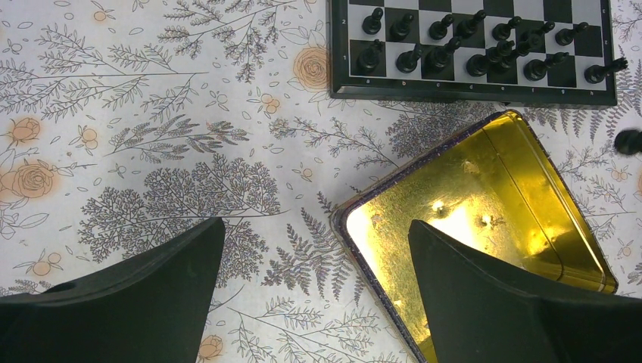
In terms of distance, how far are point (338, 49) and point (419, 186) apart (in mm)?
137

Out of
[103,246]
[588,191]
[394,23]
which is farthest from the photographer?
[588,191]

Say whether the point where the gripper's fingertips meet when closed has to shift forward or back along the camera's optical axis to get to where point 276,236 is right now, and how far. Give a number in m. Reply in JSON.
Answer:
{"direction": "forward", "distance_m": 0.121}

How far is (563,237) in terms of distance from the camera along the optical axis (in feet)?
0.920

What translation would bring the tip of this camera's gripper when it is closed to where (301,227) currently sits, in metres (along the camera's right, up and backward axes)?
(-0.016, -0.017, -0.125)

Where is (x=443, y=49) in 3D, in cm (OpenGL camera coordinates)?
(10.5, 11.8, -28.1)

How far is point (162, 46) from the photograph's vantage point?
0.875 ft

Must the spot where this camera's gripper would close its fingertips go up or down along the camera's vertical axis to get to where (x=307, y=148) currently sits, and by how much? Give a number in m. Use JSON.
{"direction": "up", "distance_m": 0.050}

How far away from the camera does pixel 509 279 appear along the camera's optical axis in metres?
0.080

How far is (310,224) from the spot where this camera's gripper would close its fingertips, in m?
0.128

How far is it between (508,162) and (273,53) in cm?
23.4

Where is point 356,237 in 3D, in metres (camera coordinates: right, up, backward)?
(0.028, -0.044, -0.277)

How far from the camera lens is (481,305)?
0.083 m

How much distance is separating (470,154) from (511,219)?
0.236ft

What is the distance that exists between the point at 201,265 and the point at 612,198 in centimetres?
39.4

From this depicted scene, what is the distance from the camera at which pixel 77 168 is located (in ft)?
0.822

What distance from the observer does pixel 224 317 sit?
0.260m

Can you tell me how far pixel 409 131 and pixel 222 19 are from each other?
189 mm

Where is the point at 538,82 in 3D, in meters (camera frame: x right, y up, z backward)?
(0.201, 0.095, -0.300)

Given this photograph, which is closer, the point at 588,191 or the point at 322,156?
the point at 322,156

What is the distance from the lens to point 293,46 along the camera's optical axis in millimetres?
284

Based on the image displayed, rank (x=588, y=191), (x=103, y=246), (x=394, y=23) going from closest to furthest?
(x=103, y=246), (x=394, y=23), (x=588, y=191)

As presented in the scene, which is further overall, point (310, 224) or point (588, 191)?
point (588, 191)

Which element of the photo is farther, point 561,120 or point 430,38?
point 561,120

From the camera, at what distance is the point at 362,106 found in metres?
0.290

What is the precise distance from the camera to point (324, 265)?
275 millimetres

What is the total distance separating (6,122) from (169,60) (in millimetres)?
128
